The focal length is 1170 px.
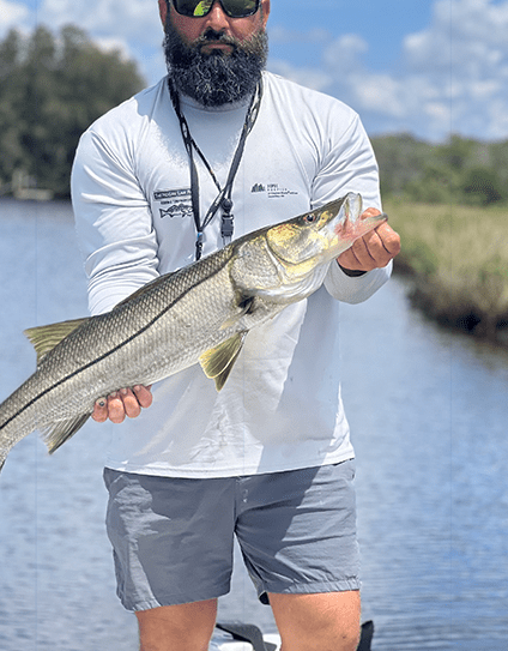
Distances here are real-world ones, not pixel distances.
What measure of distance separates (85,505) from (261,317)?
600 centimetres

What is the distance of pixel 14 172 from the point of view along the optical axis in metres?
55.3

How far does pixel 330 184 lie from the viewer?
308 centimetres

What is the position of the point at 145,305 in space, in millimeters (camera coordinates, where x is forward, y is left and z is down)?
(2846, 264, -50)

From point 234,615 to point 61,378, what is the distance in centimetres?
378

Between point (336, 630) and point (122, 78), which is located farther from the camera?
point (122, 78)

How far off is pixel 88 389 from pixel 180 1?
1.09 meters

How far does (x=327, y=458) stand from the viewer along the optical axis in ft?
10.1

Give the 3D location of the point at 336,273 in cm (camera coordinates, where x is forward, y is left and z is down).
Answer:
(295, -21, -13)

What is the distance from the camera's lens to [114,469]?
124 inches

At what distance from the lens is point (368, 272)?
289cm

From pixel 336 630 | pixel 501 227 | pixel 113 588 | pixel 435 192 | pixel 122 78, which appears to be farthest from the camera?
pixel 122 78

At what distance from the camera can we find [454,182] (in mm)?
32903

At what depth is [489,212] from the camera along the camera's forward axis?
1028 inches

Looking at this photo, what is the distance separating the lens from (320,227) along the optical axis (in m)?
2.69

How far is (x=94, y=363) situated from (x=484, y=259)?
15786 millimetres

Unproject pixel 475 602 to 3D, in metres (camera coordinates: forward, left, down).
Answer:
(6.71, -1.27, 1.59)

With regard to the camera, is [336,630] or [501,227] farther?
[501,227]

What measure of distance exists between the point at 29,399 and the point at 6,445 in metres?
0.14

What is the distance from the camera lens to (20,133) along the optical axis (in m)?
56.9

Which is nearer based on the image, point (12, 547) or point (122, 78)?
point (12, 547)

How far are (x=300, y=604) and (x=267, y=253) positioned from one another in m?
0.96

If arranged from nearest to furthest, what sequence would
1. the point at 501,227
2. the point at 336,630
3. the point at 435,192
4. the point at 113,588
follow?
the point at 336,630
the point at 113,588
the point at 501,227
the point at 435,192
